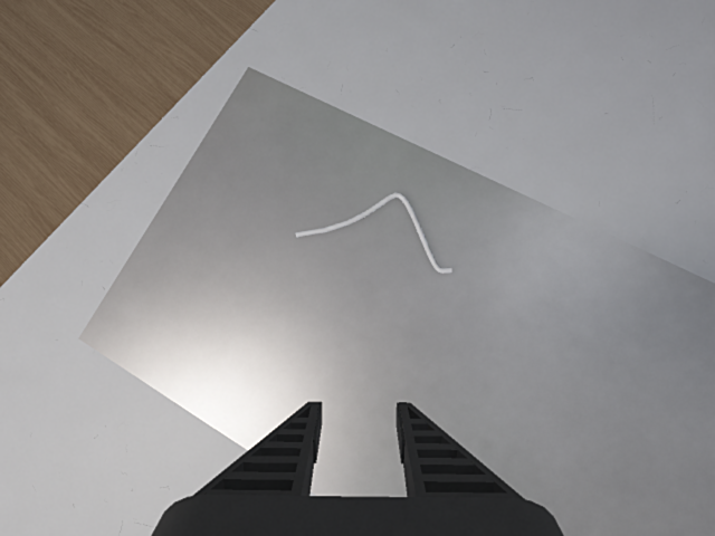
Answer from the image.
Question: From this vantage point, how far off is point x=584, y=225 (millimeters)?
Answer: About 397 millimeters from the camera.

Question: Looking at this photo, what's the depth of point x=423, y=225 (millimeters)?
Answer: That's 413 millimeters.

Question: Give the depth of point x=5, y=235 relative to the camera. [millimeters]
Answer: The depth is 1154 millimeters.

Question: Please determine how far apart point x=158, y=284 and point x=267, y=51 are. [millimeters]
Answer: I get 283 millimeters.

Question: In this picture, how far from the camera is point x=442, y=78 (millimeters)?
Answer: Looks like 438 millimeters.

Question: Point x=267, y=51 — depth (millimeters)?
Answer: It's about 465 millimeters away.

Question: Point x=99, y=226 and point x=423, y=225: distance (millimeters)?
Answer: That's roughly 348 millimeters.

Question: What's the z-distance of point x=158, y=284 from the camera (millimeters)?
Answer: The depth is 431 millimeters.

